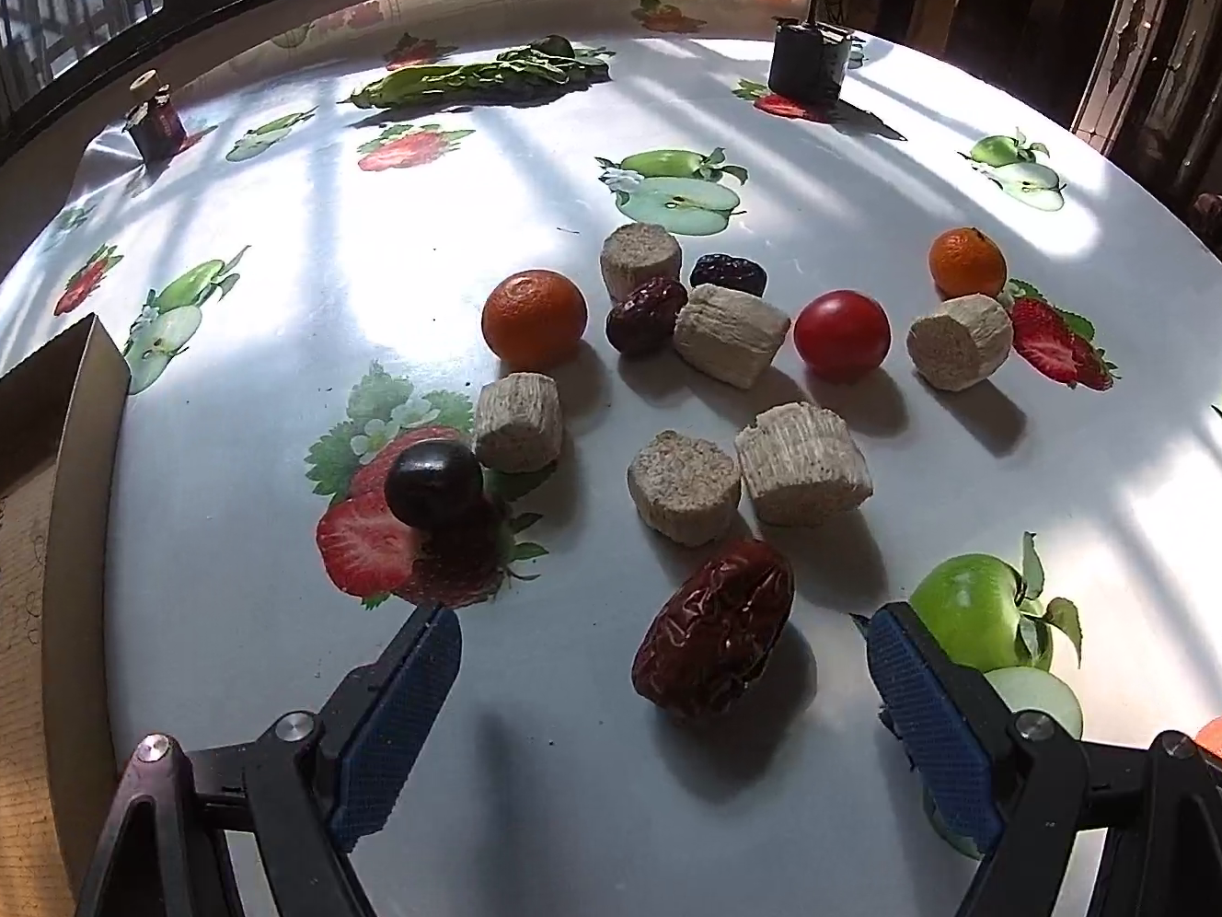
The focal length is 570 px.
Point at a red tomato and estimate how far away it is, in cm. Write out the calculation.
Location: (842, 333)
Edge pixels: (820, 295), (866, 375)
Span in pixels = sqrt((866 - 820)^2 + (375 - 295)^2) = 92 px
Real span ≈ 2.9 cm
Distance from the camera = focal length * real span / span in pixels = 570 * 2.9 / 92 = 18.0 cm
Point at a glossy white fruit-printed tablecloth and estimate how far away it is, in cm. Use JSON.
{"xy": [575, 842], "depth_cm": 9.9}
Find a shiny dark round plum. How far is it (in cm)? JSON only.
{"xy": [432, 482], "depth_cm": 12.9}
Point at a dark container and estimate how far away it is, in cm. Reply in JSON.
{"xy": [807, 61], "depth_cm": 31.8}
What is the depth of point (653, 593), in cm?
13.5
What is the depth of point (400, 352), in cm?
17.7
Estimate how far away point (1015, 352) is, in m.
0.197
